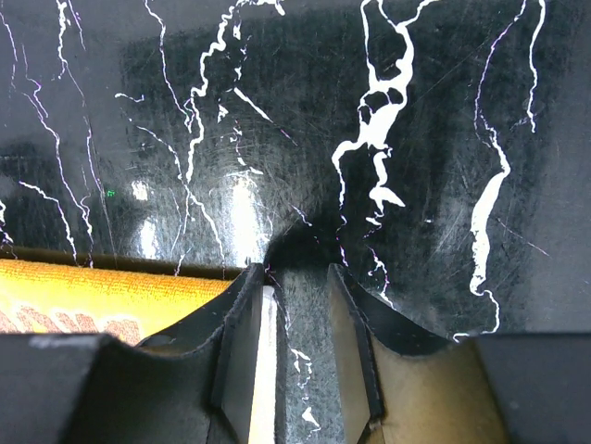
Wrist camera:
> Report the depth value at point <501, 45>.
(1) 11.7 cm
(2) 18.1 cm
1
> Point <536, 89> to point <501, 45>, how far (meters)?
0.019 m
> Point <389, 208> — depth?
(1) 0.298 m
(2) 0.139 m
2
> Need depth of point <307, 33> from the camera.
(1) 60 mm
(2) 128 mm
2
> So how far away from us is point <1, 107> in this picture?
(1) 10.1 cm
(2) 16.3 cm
2
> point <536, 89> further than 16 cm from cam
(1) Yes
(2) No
2
